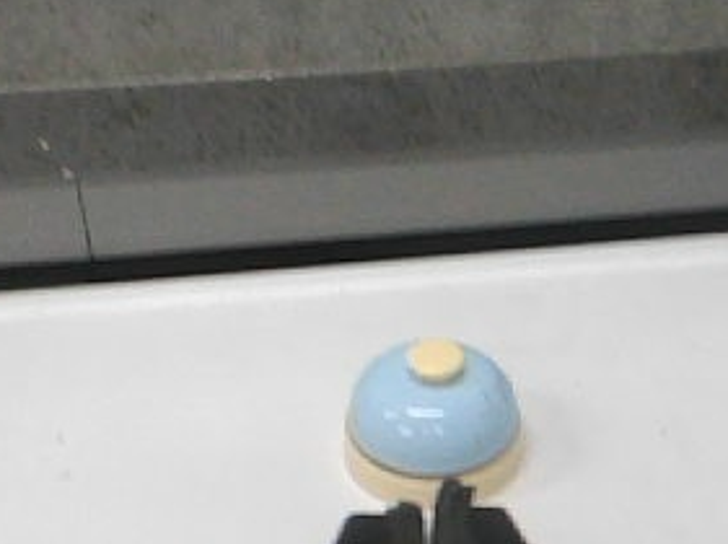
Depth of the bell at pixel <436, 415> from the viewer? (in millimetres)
Depth: 423 mm.
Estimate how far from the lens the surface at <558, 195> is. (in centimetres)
That's 55 cm.
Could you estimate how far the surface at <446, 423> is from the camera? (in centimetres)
About 42 cm.
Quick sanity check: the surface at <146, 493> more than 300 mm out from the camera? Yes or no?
Yes
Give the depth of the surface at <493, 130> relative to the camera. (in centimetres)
Looks like 51 cm.
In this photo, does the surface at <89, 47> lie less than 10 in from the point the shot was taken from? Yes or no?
No
